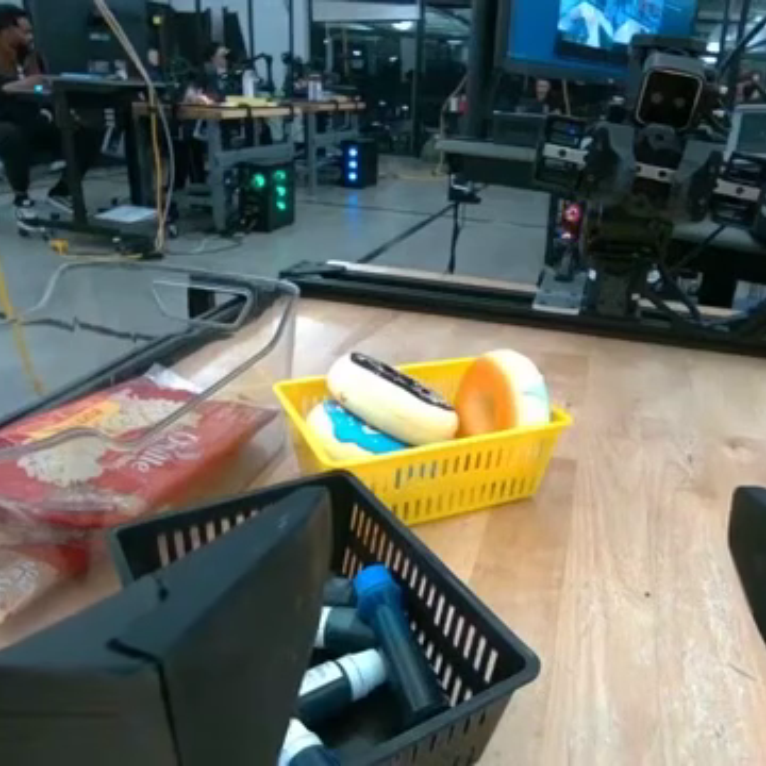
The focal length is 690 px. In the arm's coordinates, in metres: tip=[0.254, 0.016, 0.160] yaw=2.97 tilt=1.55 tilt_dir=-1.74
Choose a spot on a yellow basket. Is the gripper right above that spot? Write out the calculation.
Yellow basket: pixel (458, 473)
Going straight down, the gripper lands: below the picture
Offset right in the picture ≈ -0.006 m
Offset up in the picture ≈ 0.247 m
Picture right, in the arm's axes = (cos(yaw), sin(yaw)) = (cos(2.97), sin(2.97)) = (-0.985, 0.171)
Picture up, in the arm's axes = (-sin(yaw), cos(yaw)) = (-0.171, -0.985)
Move = offset right × picture right + offset up × picture up = -0.006 × (-0.985, 0.171) + 0.247 × (-0.171, -0.985) = (-0.036, -0.244) m
Target = tip + move = (0.254, 0.016) + (-0.036, -0.244) = (0.218, -0.228) m
Distance to move = √((-0.036)² + (-0.244)²) = 0.247 m
Lined up (within 0.02 m)? 0.247 ≥ 0.02, so no
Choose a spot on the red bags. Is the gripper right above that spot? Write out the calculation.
Red bags: pixel (98, 445)
Going straight down, the gripper lands: below the picture
Offset right in the picture ≈ -0.200 m
Offset up in the picture ≈ 0.237 m
Picture right, in the arm's axes = (cos(yaw), sin(yaw)) = (cos(2.97), sin(2.97)) = (-0.985, 0.171)
Picture up, in the arm's axes = (-sin(yaw), cos(yaw)) = (-0.171, -0.985)
Move = offset right × picture right + offset up × picture up = -0.200 × (-0.985, 0.171) + 0.237 × (-0.171, -0.985) = (0.156, -0.268) m
Target = tip + move = (0.254, 0.016) + (0.156, -0.268) = (0.410, -0.252) m
Distance to move = √(0.156² + (-0.268)²) = 0.310 m
Lined up (within 0.02 m)? 0.310 ≥ 0.02, so no
